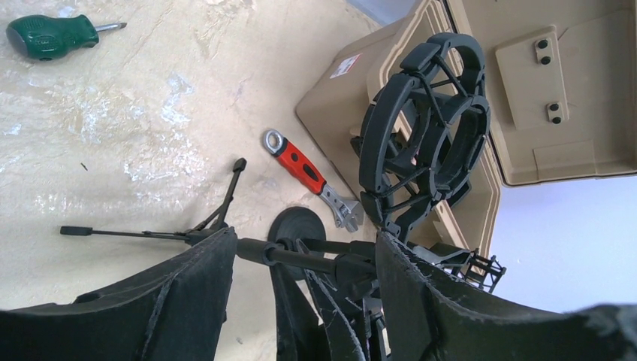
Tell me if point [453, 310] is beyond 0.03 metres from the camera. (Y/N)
Y.
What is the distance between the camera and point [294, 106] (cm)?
50.0
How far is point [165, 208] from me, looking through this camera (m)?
0.352
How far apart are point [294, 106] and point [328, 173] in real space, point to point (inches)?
4.9
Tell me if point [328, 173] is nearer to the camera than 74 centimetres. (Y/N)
Y.
